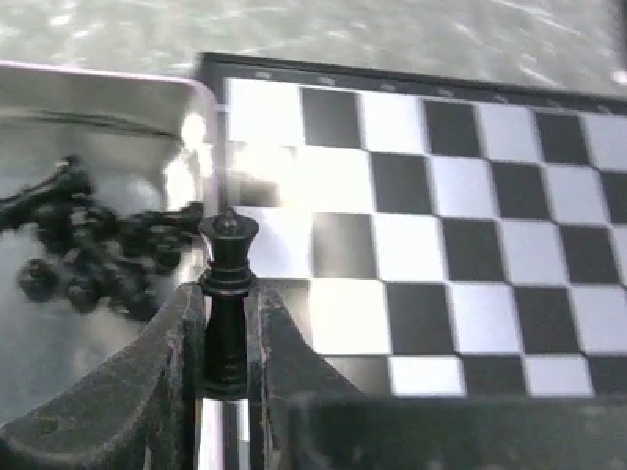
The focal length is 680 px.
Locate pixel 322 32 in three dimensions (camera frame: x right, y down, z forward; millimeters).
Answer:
(4, -107, 359)

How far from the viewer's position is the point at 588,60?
413 millimetres

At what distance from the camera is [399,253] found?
306 millimetres

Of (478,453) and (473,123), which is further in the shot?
(473,123)

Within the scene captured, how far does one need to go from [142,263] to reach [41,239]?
1.61 inches

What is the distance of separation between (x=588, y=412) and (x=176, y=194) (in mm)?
272

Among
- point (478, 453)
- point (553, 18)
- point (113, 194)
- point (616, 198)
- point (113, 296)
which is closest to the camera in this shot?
point (478, 453)

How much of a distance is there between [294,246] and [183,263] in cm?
4.8

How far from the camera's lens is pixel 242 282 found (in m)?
0.141

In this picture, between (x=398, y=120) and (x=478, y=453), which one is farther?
(x=398, y=120)

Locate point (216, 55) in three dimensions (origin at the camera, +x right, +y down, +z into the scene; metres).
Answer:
(-0.046, -0.084, 0.314)

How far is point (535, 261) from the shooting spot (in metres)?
0.328

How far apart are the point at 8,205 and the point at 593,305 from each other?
263 millimetres

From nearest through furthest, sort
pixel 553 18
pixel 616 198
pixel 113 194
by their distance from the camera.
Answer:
pixel 113 194 < pixel 616 198 < pixel 553 18

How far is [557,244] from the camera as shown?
335 mm

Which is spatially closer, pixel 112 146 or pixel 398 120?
pixel 112 146

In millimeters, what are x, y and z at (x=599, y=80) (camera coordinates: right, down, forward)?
(165, -90, 409)

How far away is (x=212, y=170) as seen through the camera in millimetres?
283

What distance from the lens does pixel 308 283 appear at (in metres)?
0.288

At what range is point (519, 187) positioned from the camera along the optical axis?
340 millimetres

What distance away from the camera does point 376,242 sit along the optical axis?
0.305m

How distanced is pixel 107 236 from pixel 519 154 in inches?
8.06

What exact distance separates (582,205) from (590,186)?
0.013 meters
